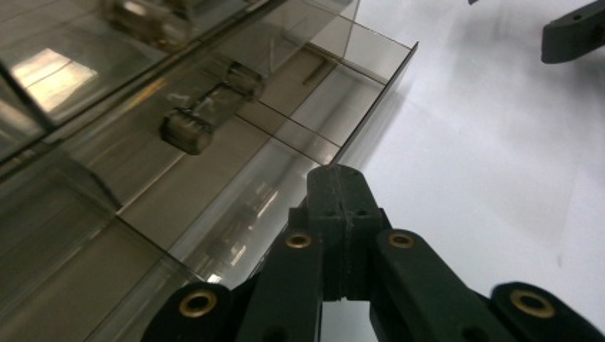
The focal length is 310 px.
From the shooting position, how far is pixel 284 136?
0.157m

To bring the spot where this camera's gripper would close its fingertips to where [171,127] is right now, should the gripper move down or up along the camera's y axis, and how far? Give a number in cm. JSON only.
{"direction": "up", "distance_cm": 1.9}

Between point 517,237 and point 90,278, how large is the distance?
0.181 meters

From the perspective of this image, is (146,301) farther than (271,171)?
No

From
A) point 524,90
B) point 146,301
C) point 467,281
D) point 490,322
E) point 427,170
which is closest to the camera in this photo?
point 490,322

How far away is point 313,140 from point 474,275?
95mm

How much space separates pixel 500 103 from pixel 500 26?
0.100 m

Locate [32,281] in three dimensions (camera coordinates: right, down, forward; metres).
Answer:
(-0.062, 0.025, 0.070)

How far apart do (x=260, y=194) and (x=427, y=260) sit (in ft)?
0.305

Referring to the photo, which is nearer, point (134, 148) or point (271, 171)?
point (134, 148)

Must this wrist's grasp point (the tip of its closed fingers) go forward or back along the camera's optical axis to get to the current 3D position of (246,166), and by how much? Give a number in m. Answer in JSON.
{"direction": "forward", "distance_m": 0.030}

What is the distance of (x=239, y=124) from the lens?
0.155 metres

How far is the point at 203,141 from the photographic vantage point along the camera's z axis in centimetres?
8.3

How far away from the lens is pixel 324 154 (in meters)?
0.155

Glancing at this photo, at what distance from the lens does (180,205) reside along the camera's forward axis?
0.128 meters

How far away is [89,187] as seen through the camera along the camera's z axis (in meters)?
0.071

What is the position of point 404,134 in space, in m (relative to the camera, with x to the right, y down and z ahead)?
(0.056, -0.020, 0.171)

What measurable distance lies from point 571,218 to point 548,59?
0.082m

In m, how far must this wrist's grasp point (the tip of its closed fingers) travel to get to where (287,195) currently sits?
0.030

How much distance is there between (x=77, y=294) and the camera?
4.13 inches

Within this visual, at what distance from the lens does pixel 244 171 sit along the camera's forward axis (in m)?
0.142

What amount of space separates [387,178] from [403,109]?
0.052m

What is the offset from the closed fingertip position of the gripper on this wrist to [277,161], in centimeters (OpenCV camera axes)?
(-2.2, -1.2, 3.4)

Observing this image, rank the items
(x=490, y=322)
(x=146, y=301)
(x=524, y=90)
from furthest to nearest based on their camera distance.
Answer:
(x=524, y=90)
(x=146, y=301)
(x=490, y=322)

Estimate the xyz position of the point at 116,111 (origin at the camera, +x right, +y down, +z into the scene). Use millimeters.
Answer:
(-41, -13, 67)

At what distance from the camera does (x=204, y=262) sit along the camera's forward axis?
0.118m

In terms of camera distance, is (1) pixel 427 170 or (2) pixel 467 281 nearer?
(2) pixel 467 281
